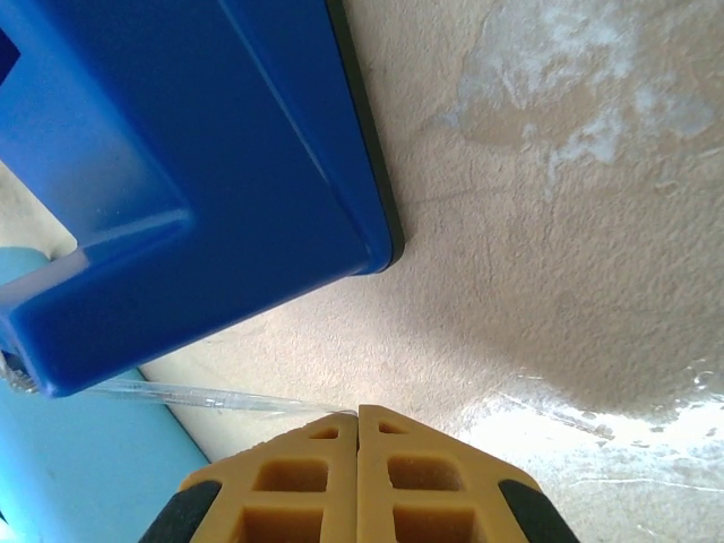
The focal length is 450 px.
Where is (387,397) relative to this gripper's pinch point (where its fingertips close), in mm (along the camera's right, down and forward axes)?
(7, 1, 27)

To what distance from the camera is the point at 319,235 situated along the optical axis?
0.262ft

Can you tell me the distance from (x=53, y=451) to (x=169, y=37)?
20.6 cm

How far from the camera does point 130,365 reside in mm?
61

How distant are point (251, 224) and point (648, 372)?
0.234ft

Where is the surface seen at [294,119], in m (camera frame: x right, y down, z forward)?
(-0.011, -0.025, 0.074)

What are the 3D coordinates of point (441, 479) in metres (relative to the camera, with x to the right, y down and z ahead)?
(0.013, 0.034, 0.072)

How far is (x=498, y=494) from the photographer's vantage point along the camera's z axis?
0.060 meters

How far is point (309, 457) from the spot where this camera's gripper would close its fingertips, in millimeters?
24

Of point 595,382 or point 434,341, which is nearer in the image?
point 595,382

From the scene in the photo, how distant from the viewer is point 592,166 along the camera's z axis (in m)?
0.070

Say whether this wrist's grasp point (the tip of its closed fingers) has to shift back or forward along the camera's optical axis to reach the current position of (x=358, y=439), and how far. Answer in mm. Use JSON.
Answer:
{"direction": "back", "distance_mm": 17}

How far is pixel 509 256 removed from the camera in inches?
3.30

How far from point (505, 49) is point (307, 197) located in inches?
1.58

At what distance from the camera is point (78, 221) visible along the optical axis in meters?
0.086

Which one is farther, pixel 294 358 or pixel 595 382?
pixel 294 358

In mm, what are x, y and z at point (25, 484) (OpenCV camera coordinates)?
(-141, 91, 187)

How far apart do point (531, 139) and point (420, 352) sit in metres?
0.055

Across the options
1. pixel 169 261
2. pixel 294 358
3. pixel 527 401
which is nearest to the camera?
pixel 169 261

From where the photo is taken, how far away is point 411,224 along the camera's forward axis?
0.311ft

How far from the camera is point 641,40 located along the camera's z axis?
2.36 inches

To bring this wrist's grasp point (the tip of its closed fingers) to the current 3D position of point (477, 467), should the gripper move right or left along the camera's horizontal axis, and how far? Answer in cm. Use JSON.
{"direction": "right", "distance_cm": 1.7}

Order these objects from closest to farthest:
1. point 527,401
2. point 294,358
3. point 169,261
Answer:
point 169,261
point 527,401
point 294,358

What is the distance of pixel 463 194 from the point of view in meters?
0.085

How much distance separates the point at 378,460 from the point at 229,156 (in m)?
0.052

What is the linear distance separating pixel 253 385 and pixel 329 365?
0.156 feet

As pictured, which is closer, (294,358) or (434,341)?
(434,341)
